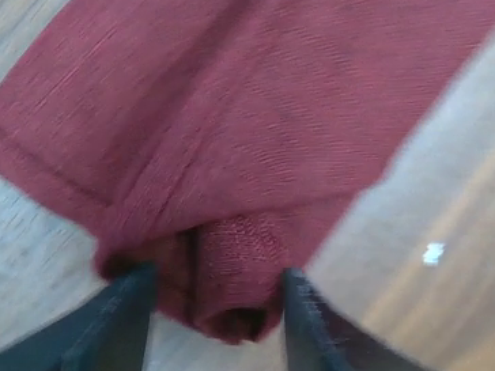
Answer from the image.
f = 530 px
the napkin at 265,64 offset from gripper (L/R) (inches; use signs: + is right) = 0.6
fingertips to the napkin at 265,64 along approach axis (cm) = 4.3
